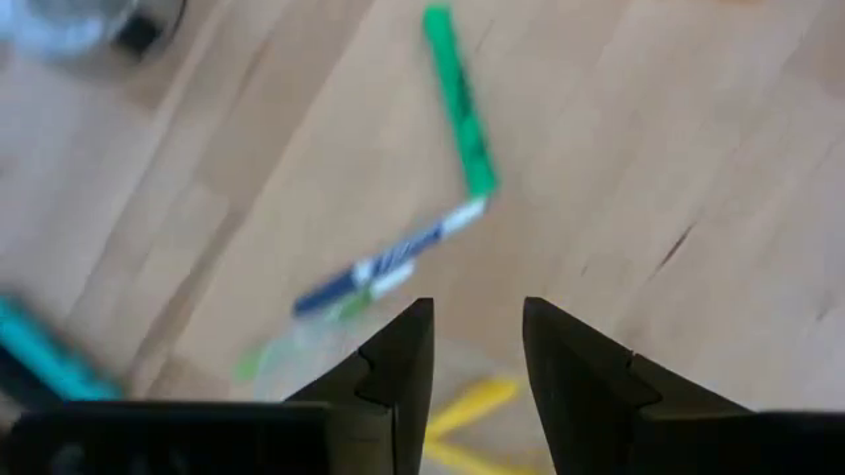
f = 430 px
Based on the hand-eye camera, up or down to aim at the green marker at [458, 102]?
(a) up
(b) down
Answer: (a) up
Give me the fingertip distance to the blue-and-white marker at [383, 264].
(a) 0.568 m
(b) 0.177 m
(c) 0.317 m
(d) 0.099 m
Answer: (b) 0.177 m
In the approach direction, what's the distance between the fingertips and the green marker at [458, 102]?
(a) 0.352 m
(b) 0.185 m
Answer: (b) 0.185 m
